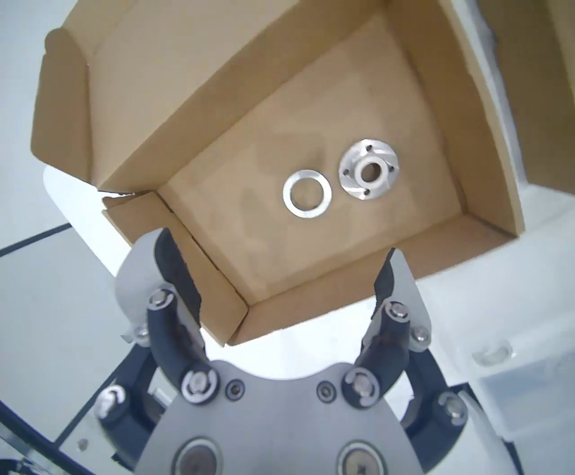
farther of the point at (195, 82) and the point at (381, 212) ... point at (381, 212)
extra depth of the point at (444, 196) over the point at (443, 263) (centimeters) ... 3
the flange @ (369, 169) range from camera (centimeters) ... 21
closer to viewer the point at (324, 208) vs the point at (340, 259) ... point at (324, 208)
